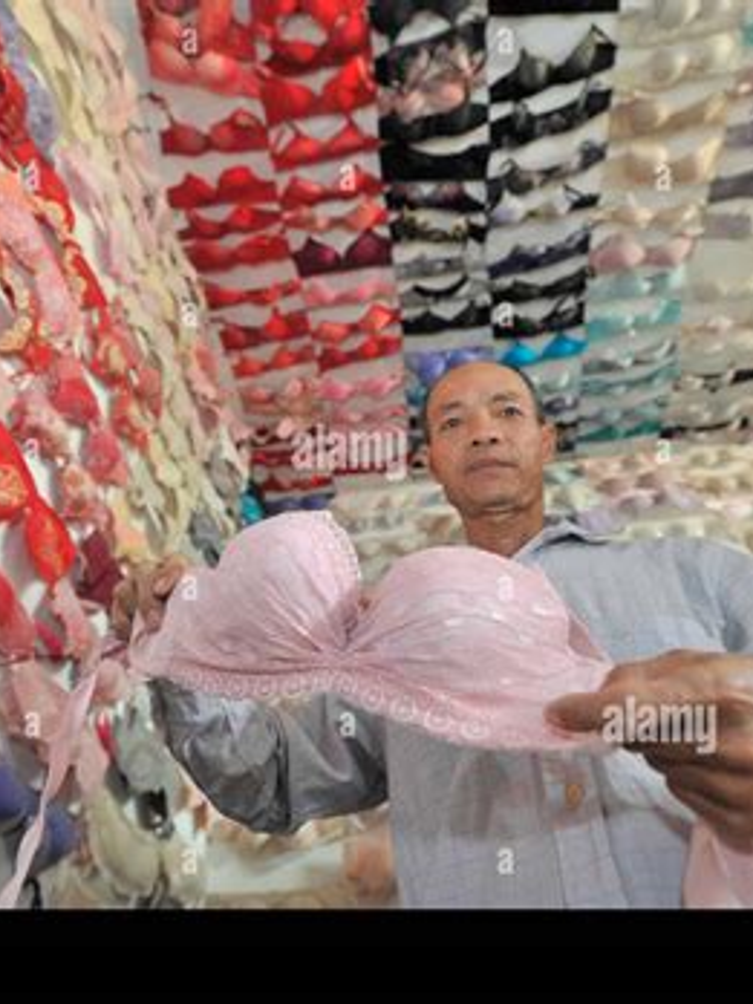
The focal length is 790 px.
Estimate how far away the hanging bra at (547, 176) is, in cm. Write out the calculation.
Edges: (488, 186), (604, 159)
True size ≈ 24.4 cm
Size in the image = √((604 - 488)² + (186 - 159)²) = 119 px
Distance = focal length × true size / size in the image = 790 × 24.4 / 119 = 162.0 cm
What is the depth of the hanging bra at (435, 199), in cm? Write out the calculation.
Edges: (385, 194), (485, 199)
True size ≈ 20.5 cm
Size in the image = √((485 - 385)² + (199 - 194)²) = 100 px
Distance = focal length × true size / size in the image = 790 × 20.5 / 100 = 161.9 cm
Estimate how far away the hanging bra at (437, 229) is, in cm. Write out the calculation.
Edges: (389, 226), (486, 229)
True size ≈ 20.8 cm
Size in the image = √((486 - 389)² + (229 - 226)²) = 97 px
Distance = focal length × true size / size in the image = 790 × 20.8 / 97 = 169.4 cm
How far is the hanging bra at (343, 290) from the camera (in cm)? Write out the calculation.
Edges: (302, 292), (395, 286)
True size ≈ 20.8 cm
Size in the image = √((395 - 302)² + (292 - 286)²) = 93 px
Distance = focal length × true size / size in the image = 790 × 20.8 / 93 = 176.7 cm
